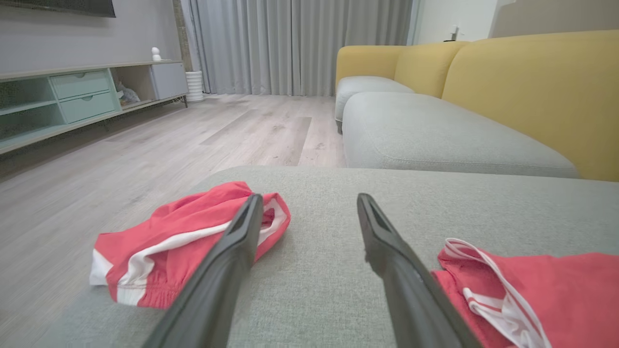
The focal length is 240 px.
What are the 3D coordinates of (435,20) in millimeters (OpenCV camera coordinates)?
(1263, -1649, 2308)

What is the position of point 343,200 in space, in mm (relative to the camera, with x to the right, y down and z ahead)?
(47, 24, 336)

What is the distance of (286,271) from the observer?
0.229 meters

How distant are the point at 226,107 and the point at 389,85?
180.9cm

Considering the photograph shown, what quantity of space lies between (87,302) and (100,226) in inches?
33.53

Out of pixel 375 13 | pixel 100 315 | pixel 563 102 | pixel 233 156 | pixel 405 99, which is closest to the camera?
pixel 100 315

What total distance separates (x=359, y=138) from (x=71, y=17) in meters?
2.437

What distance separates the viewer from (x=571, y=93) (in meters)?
0.651

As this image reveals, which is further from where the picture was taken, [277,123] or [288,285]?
[277,123]

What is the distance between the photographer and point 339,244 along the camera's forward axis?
0.258 m

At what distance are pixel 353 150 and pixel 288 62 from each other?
3047mm

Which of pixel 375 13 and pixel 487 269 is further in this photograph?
pixel 375 13

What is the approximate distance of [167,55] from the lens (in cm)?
273.9

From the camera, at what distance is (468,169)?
58.5cm

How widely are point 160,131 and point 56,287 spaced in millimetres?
1555

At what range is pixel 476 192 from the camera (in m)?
0.355

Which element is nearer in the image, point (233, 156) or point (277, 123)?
point (233, 156)

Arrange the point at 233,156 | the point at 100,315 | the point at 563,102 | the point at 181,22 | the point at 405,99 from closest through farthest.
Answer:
the point at 100,315 < the point at 563,102 < the point at 405,99 < the point at 233,156 < the point at 181,22

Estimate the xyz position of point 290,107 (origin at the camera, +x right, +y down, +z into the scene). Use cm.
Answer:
(-22.7, -90.4, 277.9)

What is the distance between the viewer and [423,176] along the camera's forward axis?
425 mm

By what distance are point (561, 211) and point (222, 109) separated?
9.214 feet

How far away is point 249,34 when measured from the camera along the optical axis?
3.269m

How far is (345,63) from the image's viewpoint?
2757mm
